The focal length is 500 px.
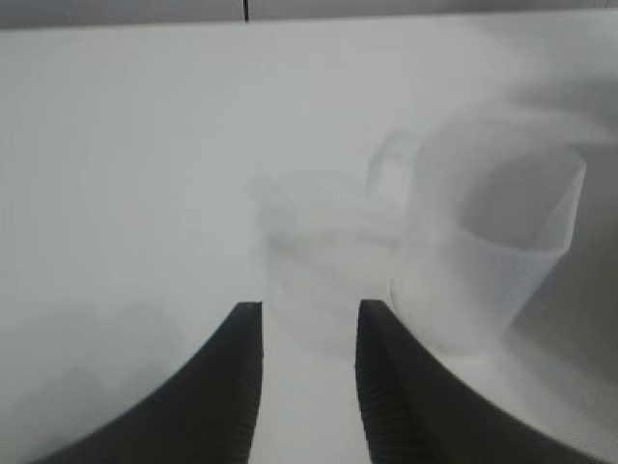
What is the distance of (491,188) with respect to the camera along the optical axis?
325 mm

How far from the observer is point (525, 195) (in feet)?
1.052

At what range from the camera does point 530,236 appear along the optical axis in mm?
296

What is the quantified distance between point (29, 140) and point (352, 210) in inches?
9.17

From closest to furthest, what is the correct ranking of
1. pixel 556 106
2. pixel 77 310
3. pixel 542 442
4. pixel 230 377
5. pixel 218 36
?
1. pixel 542 442
2. pixel 230 377
3. pixel 77 310
4. pixel 556 106
5. pixel 218 36

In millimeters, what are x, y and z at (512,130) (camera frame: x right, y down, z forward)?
(146, -66, 372)

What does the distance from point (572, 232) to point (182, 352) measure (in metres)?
0.232

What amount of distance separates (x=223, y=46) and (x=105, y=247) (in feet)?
0.802

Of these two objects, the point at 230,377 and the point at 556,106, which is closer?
the point at 230,377

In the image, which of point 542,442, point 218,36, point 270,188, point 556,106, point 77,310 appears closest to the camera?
point 542,442

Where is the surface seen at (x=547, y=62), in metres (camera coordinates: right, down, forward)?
(0.208, -0.140, 0.450)

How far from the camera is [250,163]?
0.339m

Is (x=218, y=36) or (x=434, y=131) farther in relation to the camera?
(x=218, y=36)

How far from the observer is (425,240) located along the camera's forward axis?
29.3 cm

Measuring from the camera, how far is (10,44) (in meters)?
0.447

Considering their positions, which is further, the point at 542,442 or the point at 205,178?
the point at 205,178

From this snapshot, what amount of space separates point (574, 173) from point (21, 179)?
36.4cm

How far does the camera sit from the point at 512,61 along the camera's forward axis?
45.0cm

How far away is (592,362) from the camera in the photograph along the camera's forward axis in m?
0.241

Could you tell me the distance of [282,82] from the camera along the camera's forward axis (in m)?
0.415

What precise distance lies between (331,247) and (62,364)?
0.148 metres

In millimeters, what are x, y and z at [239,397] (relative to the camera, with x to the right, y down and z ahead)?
(-14, 32, 90)

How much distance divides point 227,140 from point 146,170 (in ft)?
0.197
